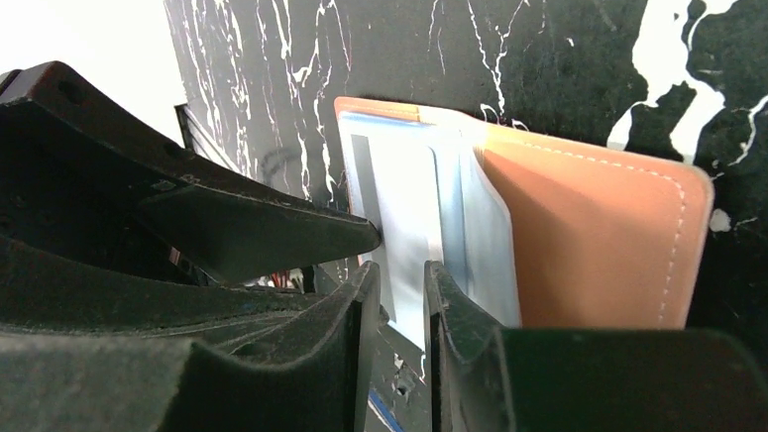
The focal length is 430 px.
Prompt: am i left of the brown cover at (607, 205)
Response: yes

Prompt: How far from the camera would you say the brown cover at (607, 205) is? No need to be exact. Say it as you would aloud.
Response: ten centimetres

